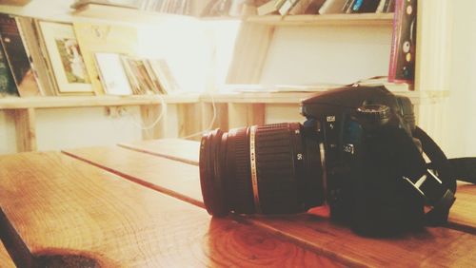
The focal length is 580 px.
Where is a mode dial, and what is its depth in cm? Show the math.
Position in the image: (375, 112)
Endpoints: (357, 110), (389, 115)
Size in the image = √((389 − 357)² + (115 − 110)²) = 32 px
Real size ≈ 2.3 cm
Distance from the camera = focal length × real size ÷ size in the image = 580 × 2.3 ÷ 32 = 41.7 cm
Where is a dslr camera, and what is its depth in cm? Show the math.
Position in the image: (332, 165)
Endpoints: (201, 163), (446, 165)
Size in the image = √((446 − 201)² + (165 − 163)²) = 245 px
Real size ≈ 18.4 cm
Distance from the camera = focal length × real size ÷ size in the image = 580 × 18.4 ÷ 245 = 43.6 cm
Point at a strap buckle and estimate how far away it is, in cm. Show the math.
Position in the image: (432, 190)
Endpoints: (404, 176), (452, 203)
Size in the image = √((452 − 404)² + (203 − 176)²) = 55 px
Real size ≈ 4.2 cm
Distance from the camera = focal length × real size ÷ size in the image = 580 × 4.2 ÷ 55 = 44.3 cm
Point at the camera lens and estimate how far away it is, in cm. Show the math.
Position in the image: (261, 170)
Endpoints: (200, 172), (322, 167)
Size in the image = √((322 − 200)² + (172 − 167)²) = 122 px
Real size ≈ 9.4 cm
Distance from the camera = focal length × real size ÷ size in the image = 580 × 9.4 ÷ 122 = 44.7 cm
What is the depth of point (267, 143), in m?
0.451
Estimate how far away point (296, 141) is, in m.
0.449
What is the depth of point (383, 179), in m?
0.405
